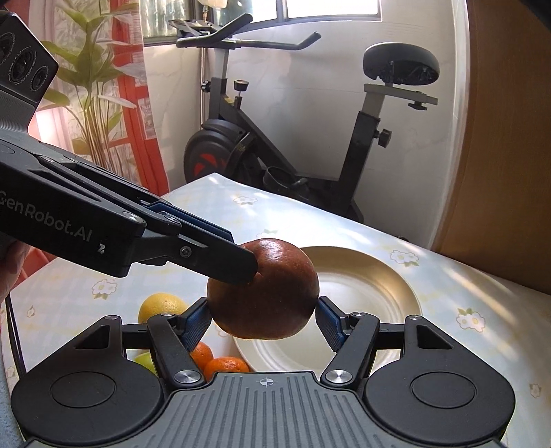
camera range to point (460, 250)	33.0 cm
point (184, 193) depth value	54.8 cm
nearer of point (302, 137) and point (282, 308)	Point (282, 308)
